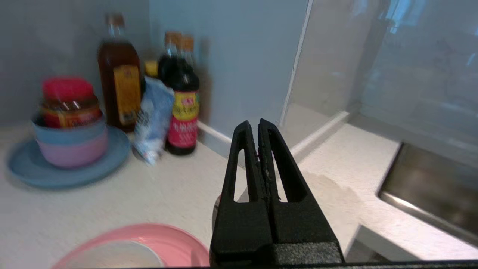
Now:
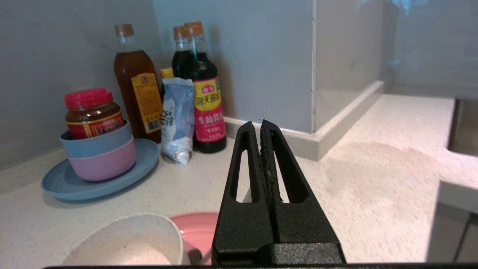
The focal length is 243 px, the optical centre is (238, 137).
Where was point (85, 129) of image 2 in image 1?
[59, 118]
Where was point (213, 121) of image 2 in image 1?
[186, 129]
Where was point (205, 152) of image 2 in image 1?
[174, 154]
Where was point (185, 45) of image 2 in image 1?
[174, 53]
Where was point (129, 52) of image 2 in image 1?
[116, 43]
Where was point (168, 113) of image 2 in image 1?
[145, 113]
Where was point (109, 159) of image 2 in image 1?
[80, 150]
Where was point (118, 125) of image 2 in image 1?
[93, 118]
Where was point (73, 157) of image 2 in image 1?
[43, 142]
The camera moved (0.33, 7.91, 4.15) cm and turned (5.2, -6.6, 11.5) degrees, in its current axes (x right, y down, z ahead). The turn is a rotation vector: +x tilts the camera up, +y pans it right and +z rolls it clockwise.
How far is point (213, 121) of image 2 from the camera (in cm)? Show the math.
In image 1: (186, 129)
Lens distortion: small
Without the rotation = (186, 129) rotated by (-5.2, 6.6, -11.5) degrees = (216, 159)
Parallax in y = 159 - 121 = 38 px
Pixels from centre = 159 - 137 = 22 px
Depth = (focal length * move down - pixels from centre * move ahead) / parallax = (243 * 7.91 - 22 * 4.15) / 38 = (1922.13 - 91.3) / 38 = 1830.83 / 38 = 48.2 cm
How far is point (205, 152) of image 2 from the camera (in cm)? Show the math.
In image 1: (174, 154)
Lens distortion: small
Without the rotation = (174, 154) rotated by (-5.2, 6.6, -11.5) degrees = (209, 185)
Parallax in y = 185 - 152 = 33 px
Pixels from centre = 185 - 137 = 48 px
Depth = (focal length * move down - pixels from centre * move ahead) / parallax = (243 * 7.91 - 48 * 4.15) / 33 = (1922.13 - 199.2) / 33 = 1722.93 / 33 = 52.2 cm
